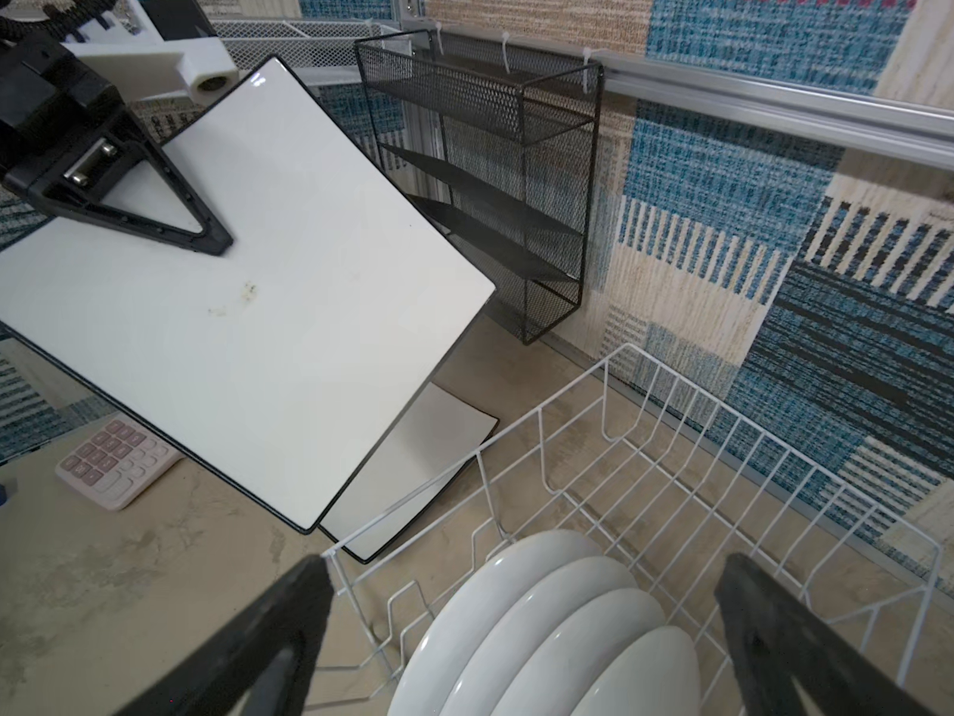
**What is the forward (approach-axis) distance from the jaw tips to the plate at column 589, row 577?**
107 mm

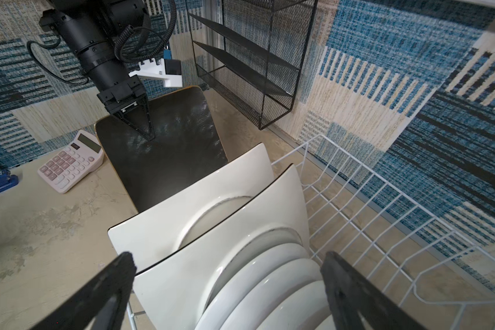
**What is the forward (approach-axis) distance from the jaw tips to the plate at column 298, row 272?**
75 mm

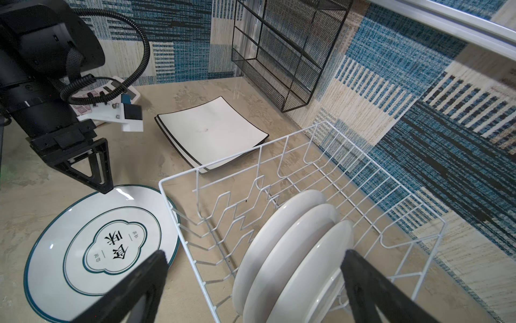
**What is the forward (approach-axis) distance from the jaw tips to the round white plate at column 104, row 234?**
161 mm

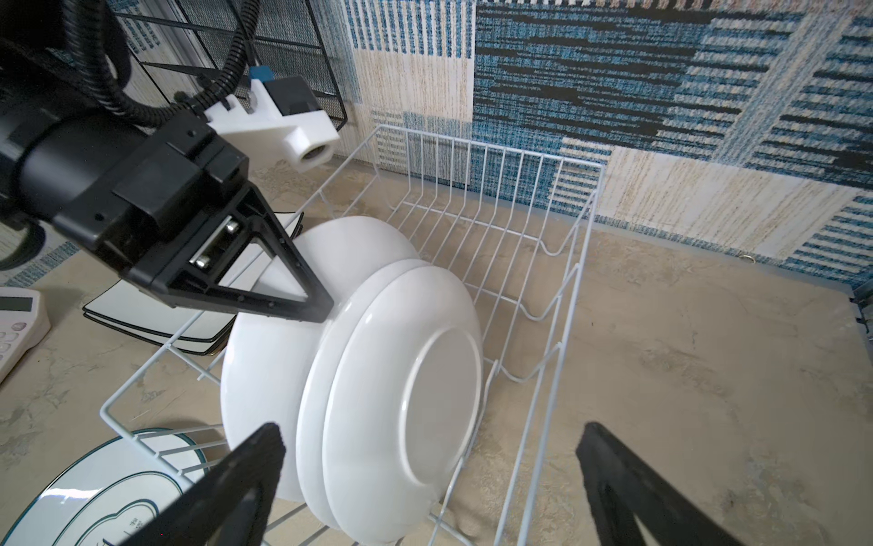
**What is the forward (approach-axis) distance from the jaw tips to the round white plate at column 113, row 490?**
125 mm

